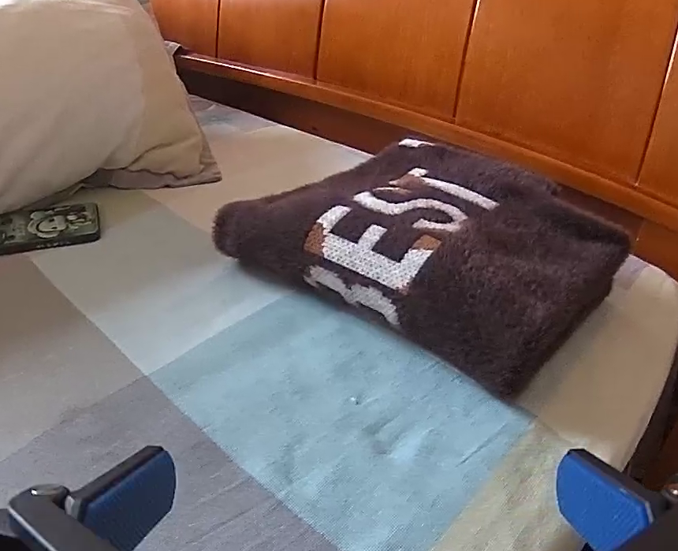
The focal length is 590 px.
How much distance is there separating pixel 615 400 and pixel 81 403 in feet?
1.28

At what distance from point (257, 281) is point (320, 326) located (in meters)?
0.08

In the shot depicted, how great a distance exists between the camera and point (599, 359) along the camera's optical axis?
43.7 cm

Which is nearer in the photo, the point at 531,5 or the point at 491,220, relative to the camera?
the point at 491,220

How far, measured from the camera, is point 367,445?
0.36 m

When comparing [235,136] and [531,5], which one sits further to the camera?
[235,136]

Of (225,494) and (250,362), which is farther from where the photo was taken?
(250,362)

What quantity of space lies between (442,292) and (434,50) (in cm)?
43.4

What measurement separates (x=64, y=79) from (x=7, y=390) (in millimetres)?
388

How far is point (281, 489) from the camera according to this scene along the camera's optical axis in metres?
0.32

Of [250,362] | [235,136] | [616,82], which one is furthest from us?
[235,136]

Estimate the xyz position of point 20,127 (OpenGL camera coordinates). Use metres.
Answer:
(-0.357, 0.168, -0.569)

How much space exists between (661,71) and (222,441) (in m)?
0.55

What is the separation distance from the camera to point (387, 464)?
1.130 ft

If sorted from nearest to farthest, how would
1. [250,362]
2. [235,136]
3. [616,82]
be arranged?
[250,362]
[616,82]
[235,136]

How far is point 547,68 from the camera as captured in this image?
0.61m

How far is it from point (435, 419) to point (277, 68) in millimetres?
683

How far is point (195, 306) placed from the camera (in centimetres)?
47.2

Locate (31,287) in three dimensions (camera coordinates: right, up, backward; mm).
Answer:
(-283, -8, -483)

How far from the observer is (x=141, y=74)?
65.5 cm

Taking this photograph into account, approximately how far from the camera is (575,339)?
45.6 cm

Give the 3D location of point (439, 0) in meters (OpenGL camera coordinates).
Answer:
(0.123, 0.353, -0.679)

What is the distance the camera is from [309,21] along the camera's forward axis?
0.82 meters
